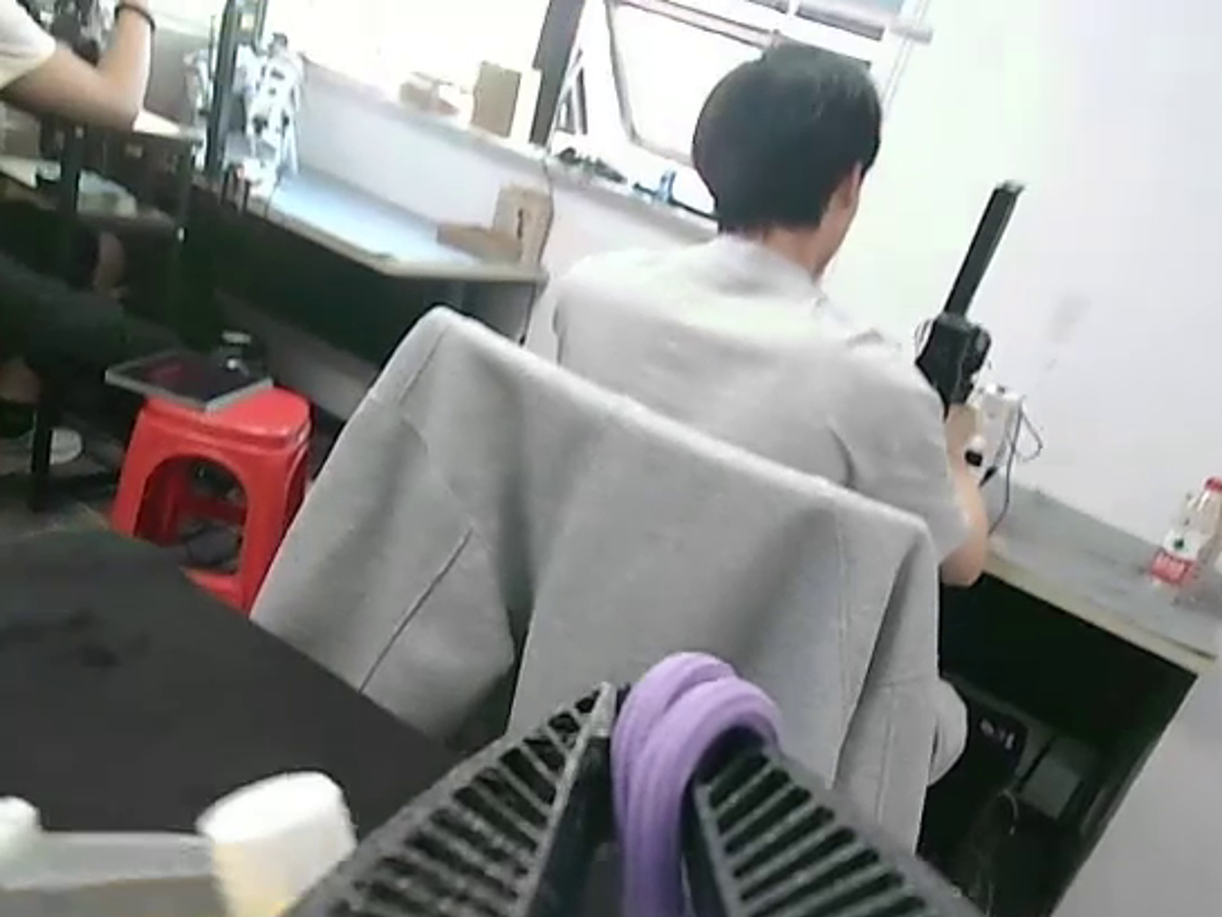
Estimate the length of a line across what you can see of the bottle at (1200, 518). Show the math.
True size ≈ 21.4 cm
Endpoints: (1165, 584), (1221, 479)
Size in pixels = sqrt((1221 - 1165)^2 + (584 - 479)^2) = 119 px
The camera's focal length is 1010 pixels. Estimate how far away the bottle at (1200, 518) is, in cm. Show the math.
Depth = focal length * true size / size in pixels = 1010 * 21.4 / 119 = 181.6 cm
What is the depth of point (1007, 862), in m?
2.085
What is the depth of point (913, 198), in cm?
212.3
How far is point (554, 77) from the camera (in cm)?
252.0
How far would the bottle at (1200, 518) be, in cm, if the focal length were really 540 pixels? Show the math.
Depth = focal length * true size / size in pixels = 540 * 21.4 / 119 = 97.1 cm
